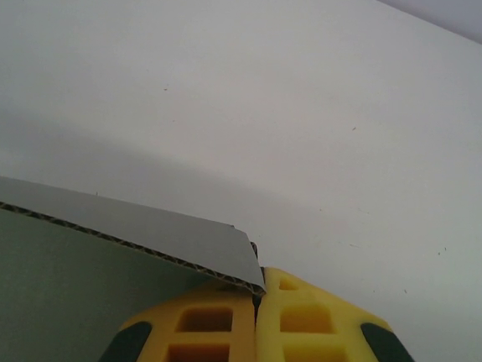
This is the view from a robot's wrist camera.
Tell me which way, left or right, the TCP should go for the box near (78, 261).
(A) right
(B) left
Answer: B
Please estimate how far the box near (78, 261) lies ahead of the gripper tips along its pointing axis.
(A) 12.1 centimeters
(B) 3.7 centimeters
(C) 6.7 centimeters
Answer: C
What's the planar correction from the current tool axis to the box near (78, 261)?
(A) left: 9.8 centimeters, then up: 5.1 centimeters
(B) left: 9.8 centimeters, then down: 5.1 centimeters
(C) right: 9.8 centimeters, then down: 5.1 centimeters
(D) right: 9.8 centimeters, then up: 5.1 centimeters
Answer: B
